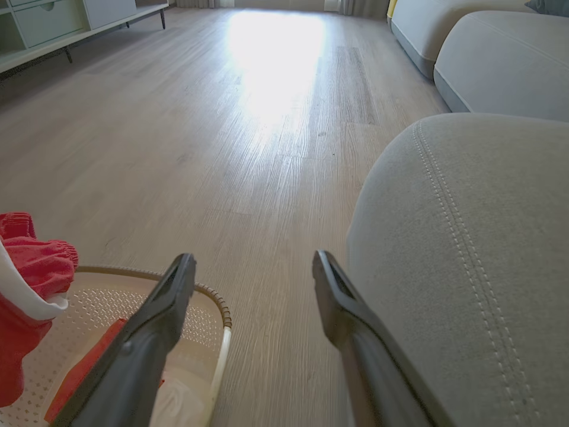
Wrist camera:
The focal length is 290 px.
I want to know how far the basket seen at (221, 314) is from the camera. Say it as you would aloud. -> Three hundred seventy millimetres
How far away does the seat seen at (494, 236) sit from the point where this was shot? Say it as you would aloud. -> Two hundred thirty millimetres
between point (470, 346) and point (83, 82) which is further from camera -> Point (83, 82)
